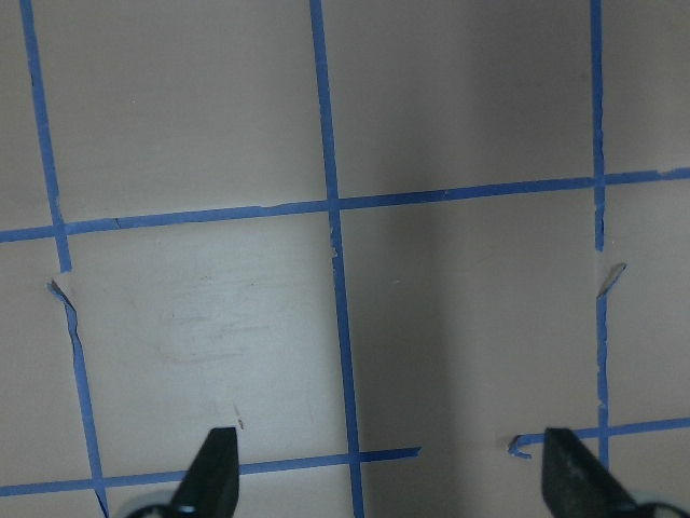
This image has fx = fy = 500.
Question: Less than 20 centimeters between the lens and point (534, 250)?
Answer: No.

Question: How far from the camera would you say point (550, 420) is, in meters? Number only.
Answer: 0.480

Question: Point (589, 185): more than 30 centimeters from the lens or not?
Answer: Yes.

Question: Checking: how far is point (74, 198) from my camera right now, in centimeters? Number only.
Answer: 43.5

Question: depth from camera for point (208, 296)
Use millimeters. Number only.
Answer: 451

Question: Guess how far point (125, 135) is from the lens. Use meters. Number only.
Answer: 0.430

